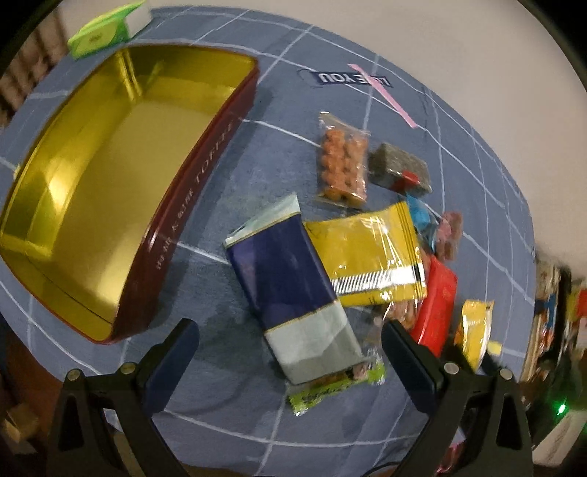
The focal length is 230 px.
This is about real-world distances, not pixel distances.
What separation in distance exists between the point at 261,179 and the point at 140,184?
0.327ft

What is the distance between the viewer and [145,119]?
6.01 inches

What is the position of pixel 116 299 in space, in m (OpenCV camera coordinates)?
(-0.127, 0.034, 0.128)

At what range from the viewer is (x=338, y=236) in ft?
0.506

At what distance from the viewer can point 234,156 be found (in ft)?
0.552

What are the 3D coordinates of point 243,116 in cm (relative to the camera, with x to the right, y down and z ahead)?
(-4.0, -12.1, 17.2)

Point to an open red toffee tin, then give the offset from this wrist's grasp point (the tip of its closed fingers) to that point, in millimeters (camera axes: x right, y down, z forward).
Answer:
(164, 235), offset (-72, -45, -14)

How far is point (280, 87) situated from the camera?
0.194 metres

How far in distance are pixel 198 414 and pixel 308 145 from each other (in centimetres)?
24.0

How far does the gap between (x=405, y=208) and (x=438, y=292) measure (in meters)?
0.089

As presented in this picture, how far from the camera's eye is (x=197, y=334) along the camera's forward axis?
98 millimetres

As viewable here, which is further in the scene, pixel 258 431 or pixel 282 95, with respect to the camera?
pixel 282 95

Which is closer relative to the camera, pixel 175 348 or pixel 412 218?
pixel 175 348

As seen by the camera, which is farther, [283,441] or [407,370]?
[283,441]

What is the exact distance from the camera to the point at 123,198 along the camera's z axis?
5.52 inches

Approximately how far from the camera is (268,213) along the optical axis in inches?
5.50

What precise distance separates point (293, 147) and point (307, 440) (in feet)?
0.829

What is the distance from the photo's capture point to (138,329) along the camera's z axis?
0.376 feet
